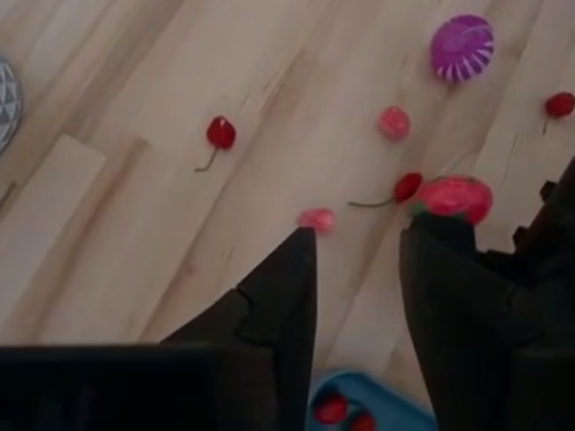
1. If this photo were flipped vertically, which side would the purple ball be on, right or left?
right
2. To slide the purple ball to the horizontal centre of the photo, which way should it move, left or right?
left
